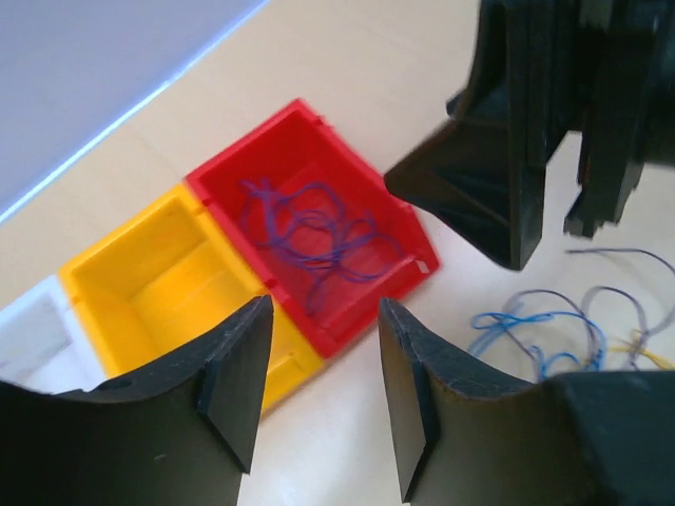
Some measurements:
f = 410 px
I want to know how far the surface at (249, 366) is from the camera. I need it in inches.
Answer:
4.5 inches
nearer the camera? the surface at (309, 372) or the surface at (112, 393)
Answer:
the surface at (112, 393)
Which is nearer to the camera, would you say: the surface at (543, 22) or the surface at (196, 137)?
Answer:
the surface at (543, 22)
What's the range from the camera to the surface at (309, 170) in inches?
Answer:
15.9 inches
